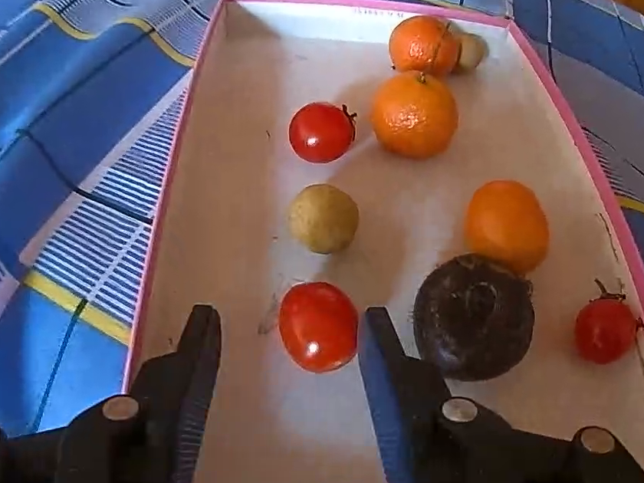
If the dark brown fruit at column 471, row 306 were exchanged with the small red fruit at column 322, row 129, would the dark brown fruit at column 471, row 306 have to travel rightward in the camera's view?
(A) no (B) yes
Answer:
(A) no
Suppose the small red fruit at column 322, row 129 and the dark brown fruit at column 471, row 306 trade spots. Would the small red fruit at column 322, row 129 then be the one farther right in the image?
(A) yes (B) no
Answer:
(A) yes
